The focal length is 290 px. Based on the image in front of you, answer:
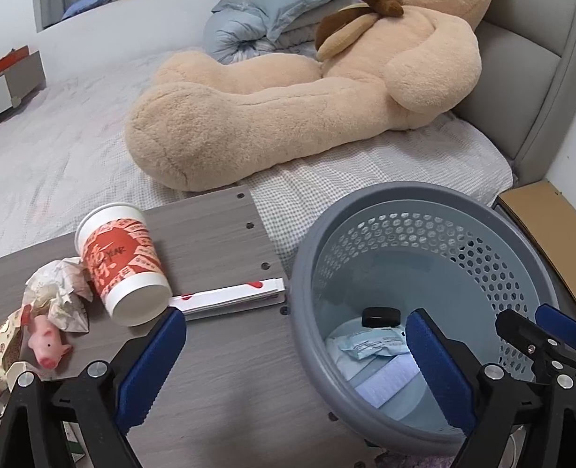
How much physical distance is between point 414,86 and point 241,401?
523mm

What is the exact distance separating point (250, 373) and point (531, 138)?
86.0cm

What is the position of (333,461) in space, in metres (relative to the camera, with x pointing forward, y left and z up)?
(0.145, -0.028, -0.150)

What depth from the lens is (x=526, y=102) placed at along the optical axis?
1.702ft

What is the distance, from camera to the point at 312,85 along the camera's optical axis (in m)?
0.509

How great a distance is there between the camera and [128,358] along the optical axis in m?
0.074

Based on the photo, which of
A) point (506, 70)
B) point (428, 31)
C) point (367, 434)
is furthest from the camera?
point (506, 70)

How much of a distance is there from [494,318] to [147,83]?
3.924ft

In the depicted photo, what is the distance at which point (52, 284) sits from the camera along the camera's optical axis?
0.609 ft

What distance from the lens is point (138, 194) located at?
18.13 inches

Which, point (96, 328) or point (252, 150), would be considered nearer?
point (96, 328)

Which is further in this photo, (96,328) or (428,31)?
(428,31)

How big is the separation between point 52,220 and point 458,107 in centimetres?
110.6

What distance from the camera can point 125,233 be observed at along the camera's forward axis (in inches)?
7.70

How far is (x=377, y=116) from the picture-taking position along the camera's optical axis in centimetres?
52.2

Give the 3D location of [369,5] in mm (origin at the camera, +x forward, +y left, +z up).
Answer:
(567, -211, 609)

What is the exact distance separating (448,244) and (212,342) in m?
0.286

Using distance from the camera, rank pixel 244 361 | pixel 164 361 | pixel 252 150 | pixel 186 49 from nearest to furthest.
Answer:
pixel 164 361, pixel 244 361, pixel 252 150, pixel 186 49

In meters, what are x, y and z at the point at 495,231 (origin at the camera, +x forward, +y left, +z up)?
(0.262, -0.231, 0.003)

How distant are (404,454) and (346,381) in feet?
0.224

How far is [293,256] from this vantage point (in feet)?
1.404

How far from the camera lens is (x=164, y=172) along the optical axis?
0.374 meters
